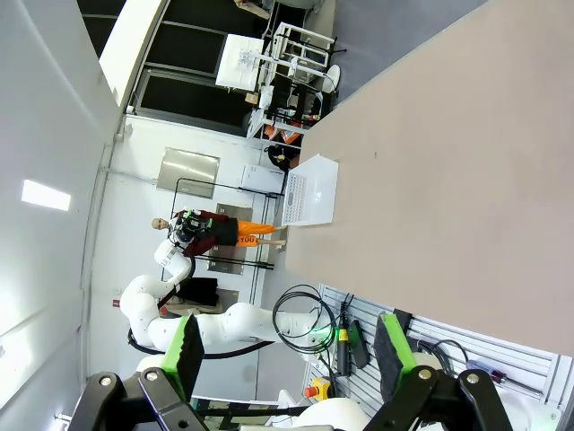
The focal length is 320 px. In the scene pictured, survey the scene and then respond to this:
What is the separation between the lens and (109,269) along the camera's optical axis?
3899 millimetres

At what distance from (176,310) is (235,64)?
3012 mm

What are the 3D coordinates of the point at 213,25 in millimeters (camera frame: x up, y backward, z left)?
(3080, -4276, 1141)

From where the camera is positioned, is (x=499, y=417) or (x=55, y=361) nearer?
(x=499, y=417)

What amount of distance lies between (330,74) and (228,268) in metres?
2.79

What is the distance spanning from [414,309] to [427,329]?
17.8cm

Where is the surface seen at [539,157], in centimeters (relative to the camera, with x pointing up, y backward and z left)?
(9.8, -36.0, -35.8)

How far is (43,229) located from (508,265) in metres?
3.18

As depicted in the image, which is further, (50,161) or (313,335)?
(50,161)

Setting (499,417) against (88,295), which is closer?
(499,417)

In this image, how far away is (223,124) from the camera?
4461mm

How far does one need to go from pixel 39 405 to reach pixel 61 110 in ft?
9.32

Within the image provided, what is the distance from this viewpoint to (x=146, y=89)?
4134 mm

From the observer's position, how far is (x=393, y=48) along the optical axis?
2.29 m

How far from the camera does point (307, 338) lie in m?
1.09

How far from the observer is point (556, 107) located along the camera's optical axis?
0.33 m

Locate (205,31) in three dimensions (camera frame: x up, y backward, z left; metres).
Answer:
(2.970, -4.276, 1.259)

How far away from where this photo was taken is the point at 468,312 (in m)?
0.45

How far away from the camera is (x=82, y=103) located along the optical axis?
8.682 ft

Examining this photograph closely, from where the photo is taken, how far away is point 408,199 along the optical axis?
2.142ft

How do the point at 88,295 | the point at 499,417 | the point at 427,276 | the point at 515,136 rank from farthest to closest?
the point at 88,295
the point at 427,276
the point at 515,136
the point at 499,417

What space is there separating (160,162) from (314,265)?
374.5 cm

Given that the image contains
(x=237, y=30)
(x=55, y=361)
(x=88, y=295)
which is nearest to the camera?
(x=55, y=361)
